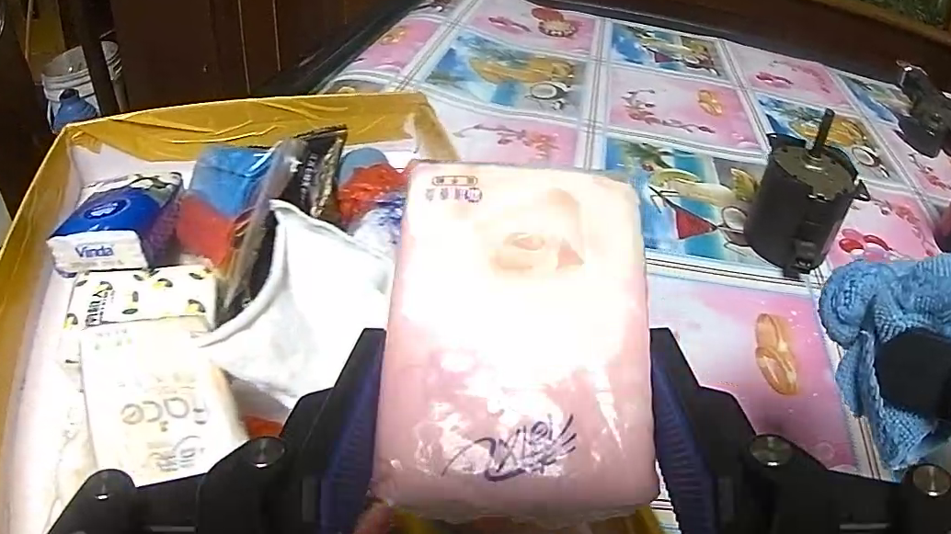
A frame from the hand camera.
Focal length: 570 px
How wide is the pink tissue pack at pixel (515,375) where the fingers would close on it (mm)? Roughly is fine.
52 mm
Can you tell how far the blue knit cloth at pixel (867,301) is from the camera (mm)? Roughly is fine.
123 mm
